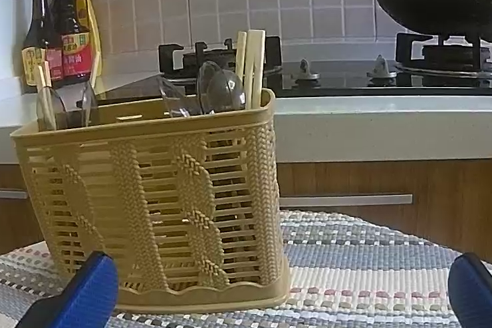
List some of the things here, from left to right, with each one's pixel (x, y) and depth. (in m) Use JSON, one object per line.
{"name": "yellow plastic basket", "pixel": [185, 210], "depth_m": 0.255}
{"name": "metal spoon", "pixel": [224, 90], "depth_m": 0.292}

